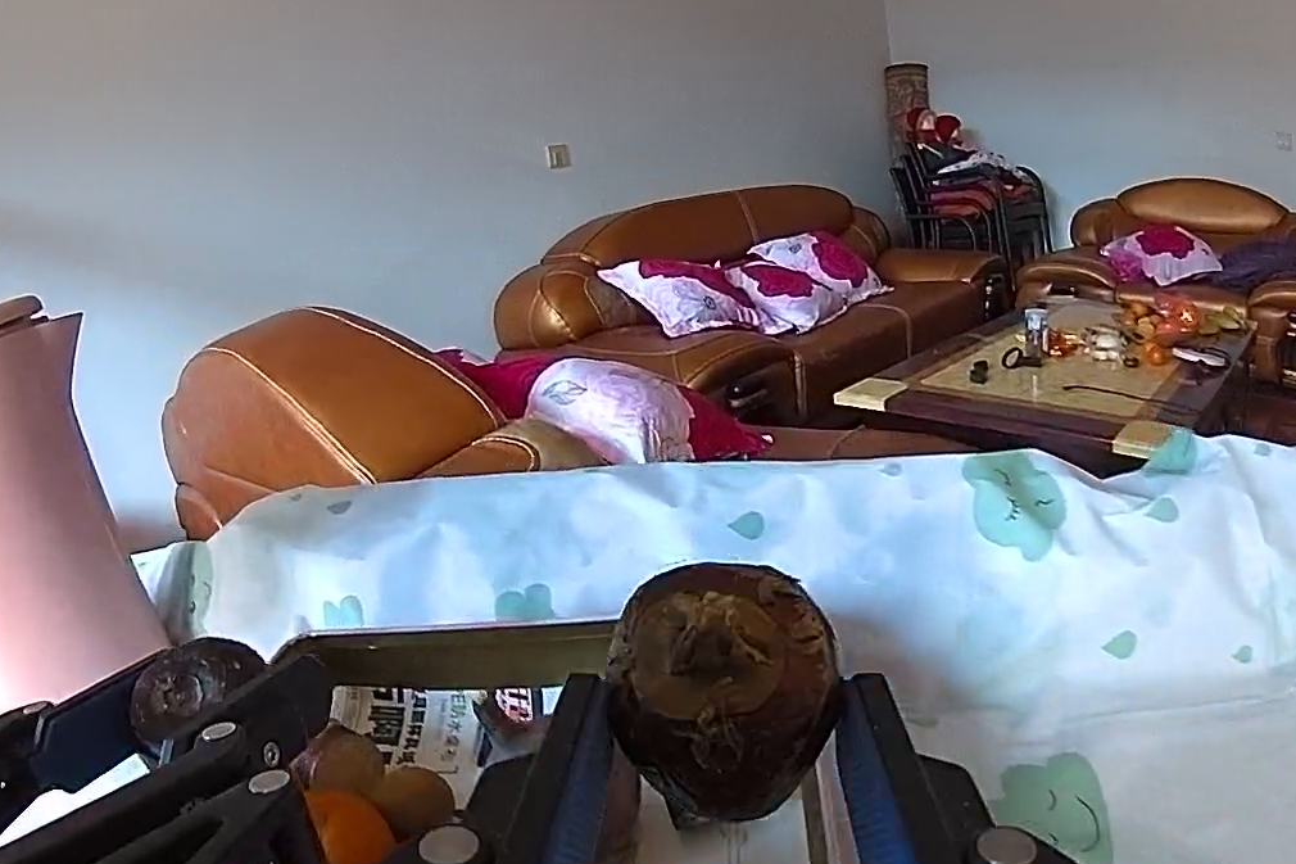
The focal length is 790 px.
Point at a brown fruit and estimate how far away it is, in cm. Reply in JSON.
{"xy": [723, 711], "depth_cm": 11.2}
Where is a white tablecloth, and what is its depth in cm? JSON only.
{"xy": [1158, 636], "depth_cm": 26.7}
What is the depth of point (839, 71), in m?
3.845
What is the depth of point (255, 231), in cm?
198.4
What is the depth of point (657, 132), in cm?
305.2
